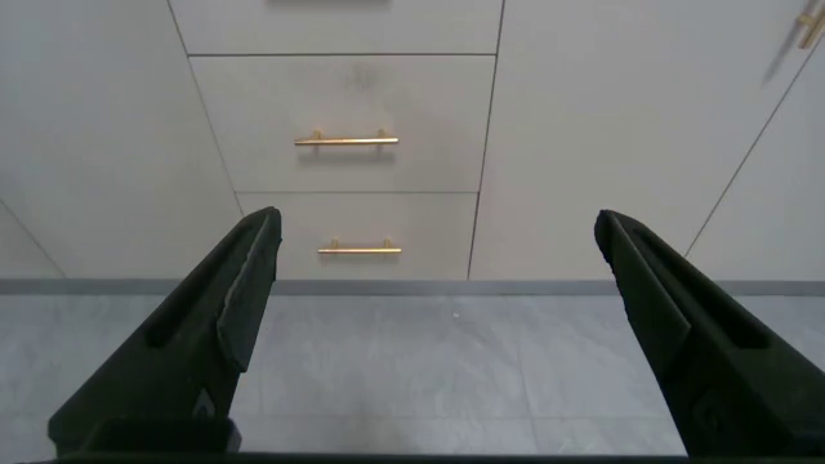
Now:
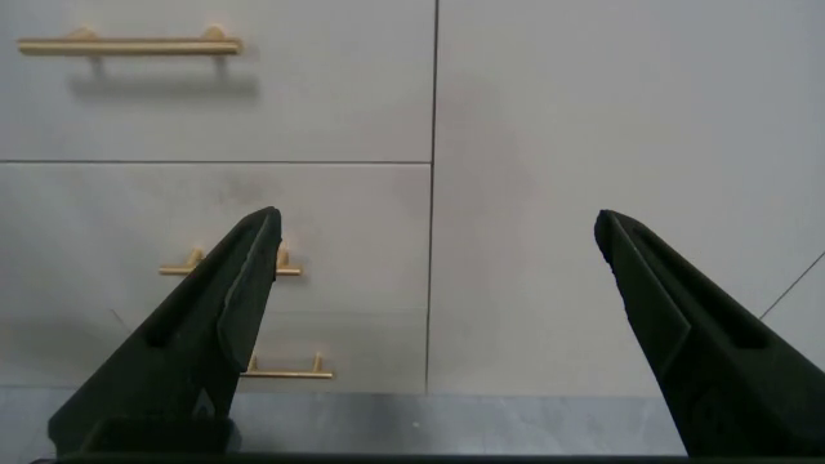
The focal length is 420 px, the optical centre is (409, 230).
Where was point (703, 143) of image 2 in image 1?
[670, 37]
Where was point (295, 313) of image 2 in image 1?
[376, 197]
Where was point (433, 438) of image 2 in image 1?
[471, 328]
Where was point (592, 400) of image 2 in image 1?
[595, 293]
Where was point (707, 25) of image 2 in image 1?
out of view
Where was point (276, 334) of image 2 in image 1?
[356, 220]
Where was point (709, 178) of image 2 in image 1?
[676, 66]
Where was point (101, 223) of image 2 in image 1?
[251, 109]
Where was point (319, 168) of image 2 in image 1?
[420, 58]
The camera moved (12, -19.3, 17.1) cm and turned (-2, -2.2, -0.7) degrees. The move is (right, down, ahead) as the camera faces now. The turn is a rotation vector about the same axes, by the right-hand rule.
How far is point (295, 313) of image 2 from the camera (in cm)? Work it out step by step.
In image 1: (376, 197)
Lens distortion: small
Corrected for the turn = (376, 197) rotated by (2, 2.2, 0.7) degrees = (393, 182)
Disparity in y = 182 - 313 = -131 px
Pixels from centre = 182 - 230 = -48 px
Depth = (focal length × move down - pixels from centre × move ahead) / disparity = (420 × (-19.3) - (-48) × 17.1) / (-131) = (-8106 - (-820.8)) / (-131) = -7285.2 / (-131) = 55.6 cm
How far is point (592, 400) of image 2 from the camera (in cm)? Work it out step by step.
In image 1: (595, 293)
Lens distortion: small
Corrected for the turn = (595, 293) rotated by (2, 2.2, 0.7) degrees = (613, 281)
Disparity in y = 281 - 400 = -119 px
Pixels from centre = 281 - 230 = 51 px
Depth = (focal length × move down - pixels from centre × move ahead) / disparity = (420 × (-19.3) - 51 × 17.1) / (-119) = (-8106 - 872.1) / (-119) = -8978.1 / (-119) = 75.4 cm
